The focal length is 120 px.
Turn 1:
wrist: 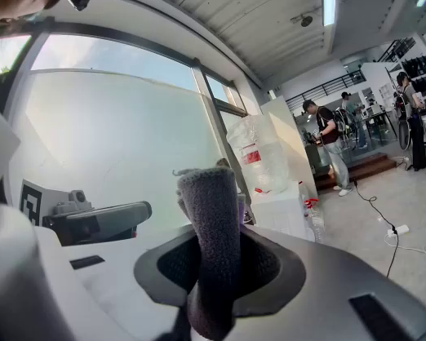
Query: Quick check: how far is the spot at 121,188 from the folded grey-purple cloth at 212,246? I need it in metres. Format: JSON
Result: {"estimate_m": 0.772}
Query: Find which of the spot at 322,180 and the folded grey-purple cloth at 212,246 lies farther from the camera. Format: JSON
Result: {"estimate": "spot at 322,180"}
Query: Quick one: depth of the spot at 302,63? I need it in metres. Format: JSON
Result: {"estimate_m": 1.922}
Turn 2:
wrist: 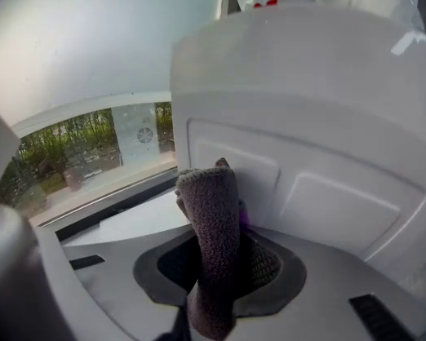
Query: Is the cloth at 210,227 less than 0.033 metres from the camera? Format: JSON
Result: {"estimate": false}
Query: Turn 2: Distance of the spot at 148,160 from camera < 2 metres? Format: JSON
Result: {"estimate": true}
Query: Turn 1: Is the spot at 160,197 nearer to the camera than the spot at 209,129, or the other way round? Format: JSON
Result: {"estimate": "spot at 160,197"}
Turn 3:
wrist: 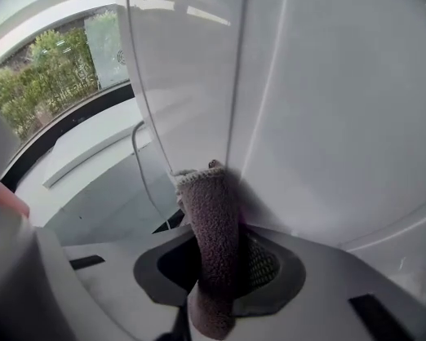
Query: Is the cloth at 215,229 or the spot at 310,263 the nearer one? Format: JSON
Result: {"estimate": "spot at 310,263"}
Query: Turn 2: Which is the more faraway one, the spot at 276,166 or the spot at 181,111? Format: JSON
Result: {"estimate": "spot at 181,111"}
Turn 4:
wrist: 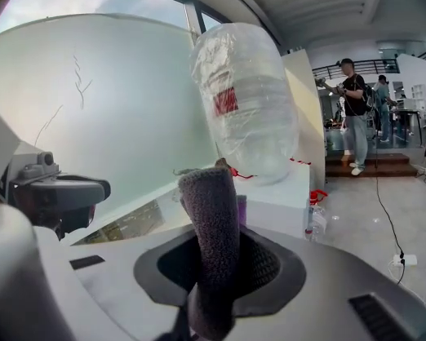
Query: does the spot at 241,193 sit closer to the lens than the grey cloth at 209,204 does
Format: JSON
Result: {"estimate": false}
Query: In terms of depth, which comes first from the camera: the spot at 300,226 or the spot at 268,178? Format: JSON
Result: {"estimate": "spot at 300,226"}
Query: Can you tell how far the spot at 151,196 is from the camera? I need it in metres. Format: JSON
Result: {"estimate_m": 0.681}
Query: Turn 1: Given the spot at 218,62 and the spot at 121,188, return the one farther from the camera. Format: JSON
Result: {"estimate": "spot at 218,62"}
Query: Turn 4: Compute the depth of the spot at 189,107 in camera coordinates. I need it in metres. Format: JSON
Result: {"estimate_m": 0.838}
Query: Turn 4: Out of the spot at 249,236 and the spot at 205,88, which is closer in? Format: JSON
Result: {"estimate": "spot at 249,236"}
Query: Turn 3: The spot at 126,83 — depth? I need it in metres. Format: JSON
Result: {"estimate_m": 0.305}
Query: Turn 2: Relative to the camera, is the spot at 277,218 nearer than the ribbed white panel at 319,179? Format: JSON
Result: {"estimate": false}
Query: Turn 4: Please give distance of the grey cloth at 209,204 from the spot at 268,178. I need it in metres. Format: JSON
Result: {"estimate_m": 0.315}
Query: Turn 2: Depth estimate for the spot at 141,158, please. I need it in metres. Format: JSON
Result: {"estimate_m": 0.846}
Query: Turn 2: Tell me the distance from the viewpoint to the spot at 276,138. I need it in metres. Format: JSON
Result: {"estimate_m": 0.062}
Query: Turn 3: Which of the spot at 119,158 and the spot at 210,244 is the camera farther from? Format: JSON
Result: {"estimate": "spot at 119,158"}
